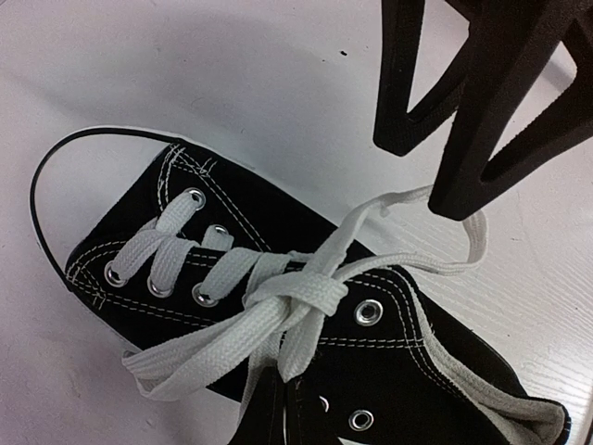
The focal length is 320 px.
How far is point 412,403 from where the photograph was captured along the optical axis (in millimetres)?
94

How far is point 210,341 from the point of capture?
71mm

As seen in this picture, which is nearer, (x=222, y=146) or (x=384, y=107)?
(x=384, y=107)

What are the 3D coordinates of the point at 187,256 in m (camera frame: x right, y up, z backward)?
(-0.031, -0.012, -0.094)

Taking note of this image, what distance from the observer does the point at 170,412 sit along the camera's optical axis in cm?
11.4

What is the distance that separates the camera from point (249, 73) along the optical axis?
0.183m

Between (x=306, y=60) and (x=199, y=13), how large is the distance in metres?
0.096

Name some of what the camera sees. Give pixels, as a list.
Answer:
- white laces (296, 301)

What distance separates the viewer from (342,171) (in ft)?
0.540

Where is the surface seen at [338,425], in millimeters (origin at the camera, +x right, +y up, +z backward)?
(17, -72, -93)

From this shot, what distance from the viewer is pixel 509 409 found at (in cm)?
8.2

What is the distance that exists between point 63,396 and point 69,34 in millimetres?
259

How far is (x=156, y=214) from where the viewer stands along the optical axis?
10.7 cm

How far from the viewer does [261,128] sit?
16.9 centimetres

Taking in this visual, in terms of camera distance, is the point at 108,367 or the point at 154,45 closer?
the point at 108,367

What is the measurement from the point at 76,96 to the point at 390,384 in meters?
0.233

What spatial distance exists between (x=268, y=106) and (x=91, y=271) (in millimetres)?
129

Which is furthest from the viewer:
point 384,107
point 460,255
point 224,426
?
point 460,255
